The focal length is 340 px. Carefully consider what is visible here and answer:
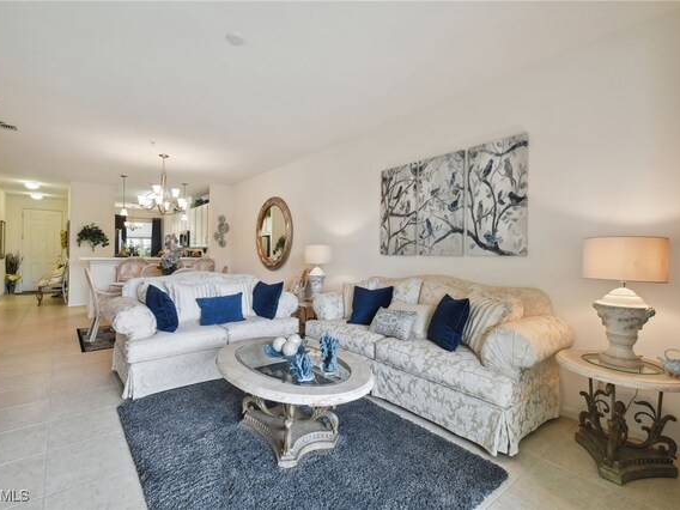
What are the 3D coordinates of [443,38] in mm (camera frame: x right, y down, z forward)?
(721, -1510, 2420)

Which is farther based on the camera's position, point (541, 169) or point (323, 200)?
point (323, 200)

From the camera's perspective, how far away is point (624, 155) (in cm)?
238

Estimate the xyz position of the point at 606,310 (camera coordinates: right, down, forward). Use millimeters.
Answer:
(1534, 322, 2028)

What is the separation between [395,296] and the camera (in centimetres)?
328

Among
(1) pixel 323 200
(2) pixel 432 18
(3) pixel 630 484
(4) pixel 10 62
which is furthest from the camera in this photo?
(1) pixel 323 200

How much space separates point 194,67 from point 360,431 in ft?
9.95

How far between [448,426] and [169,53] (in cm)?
334

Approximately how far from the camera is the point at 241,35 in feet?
7.75

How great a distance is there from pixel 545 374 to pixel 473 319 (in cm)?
57

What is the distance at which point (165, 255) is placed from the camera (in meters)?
4.91

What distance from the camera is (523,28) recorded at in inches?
92.0

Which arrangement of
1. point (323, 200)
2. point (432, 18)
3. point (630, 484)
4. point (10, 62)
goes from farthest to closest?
point (323, 200) → point (10, 62) → point (432, 18) → point (630, 484)

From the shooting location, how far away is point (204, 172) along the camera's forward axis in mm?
6315

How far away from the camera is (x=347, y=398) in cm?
179

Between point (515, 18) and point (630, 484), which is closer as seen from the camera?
point (630, 484)

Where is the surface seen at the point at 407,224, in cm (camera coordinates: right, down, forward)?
(72, -33, 371)

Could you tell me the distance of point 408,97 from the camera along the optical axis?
131 inches

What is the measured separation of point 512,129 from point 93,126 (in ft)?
14.7

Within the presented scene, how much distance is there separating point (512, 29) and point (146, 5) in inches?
93.0

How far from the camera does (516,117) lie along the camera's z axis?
2.91 m

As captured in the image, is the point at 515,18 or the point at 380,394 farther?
the point at 380,394

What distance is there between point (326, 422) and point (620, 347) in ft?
5.90
